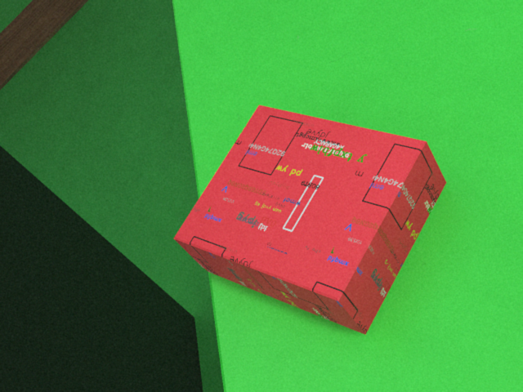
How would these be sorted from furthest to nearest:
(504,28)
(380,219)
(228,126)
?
(228,126) → (504,28) → (380,219)

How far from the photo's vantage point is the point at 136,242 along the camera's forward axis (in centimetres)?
148.1

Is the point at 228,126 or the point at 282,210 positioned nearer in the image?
the point at 282,210

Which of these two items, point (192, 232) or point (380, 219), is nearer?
point (380, 219)

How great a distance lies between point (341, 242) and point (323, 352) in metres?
0.05

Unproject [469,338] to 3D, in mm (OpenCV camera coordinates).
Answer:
(82, 56, 330)

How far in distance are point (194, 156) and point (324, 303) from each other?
146 mm

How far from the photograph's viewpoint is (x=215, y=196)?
0.39 m

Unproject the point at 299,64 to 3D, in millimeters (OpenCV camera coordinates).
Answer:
(21, -73, 461)

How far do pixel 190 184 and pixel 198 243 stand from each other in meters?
1.13

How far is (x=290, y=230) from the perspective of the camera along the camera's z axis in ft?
1.17

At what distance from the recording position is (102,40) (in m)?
1.88

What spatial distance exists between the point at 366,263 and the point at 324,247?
1.9 cm

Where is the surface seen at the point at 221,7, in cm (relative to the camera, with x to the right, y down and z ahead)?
(-2.5, -11.7, 52.0)

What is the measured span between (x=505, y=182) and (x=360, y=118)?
3.41 inches

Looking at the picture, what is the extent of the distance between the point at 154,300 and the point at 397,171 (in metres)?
0.91

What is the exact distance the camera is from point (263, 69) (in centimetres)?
47.1

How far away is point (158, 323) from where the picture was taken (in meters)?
1.20

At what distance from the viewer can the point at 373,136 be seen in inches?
14.33

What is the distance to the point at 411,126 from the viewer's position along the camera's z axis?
0.40 metres

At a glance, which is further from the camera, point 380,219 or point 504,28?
point 504,28

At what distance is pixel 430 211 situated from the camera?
36.9 cm

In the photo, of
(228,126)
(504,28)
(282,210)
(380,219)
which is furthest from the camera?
(228,126)
